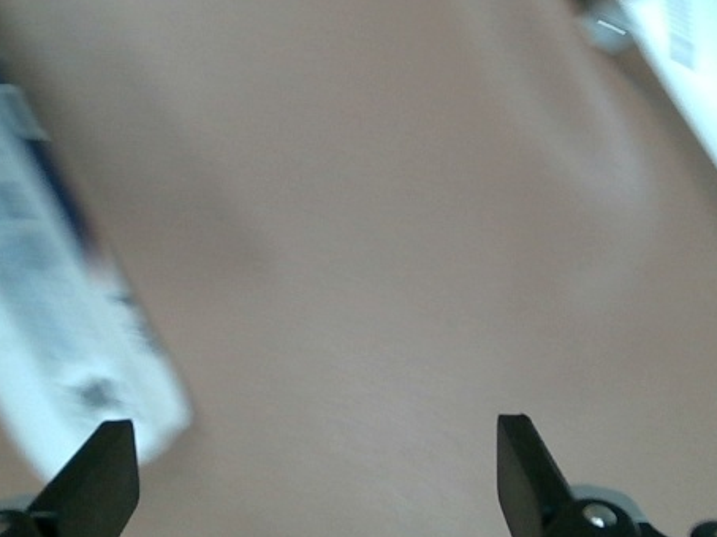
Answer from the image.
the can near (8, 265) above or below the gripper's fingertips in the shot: above
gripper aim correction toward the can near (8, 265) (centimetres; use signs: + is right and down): -15.0, -1.7
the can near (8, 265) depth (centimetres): 28.3
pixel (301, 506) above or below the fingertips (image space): below
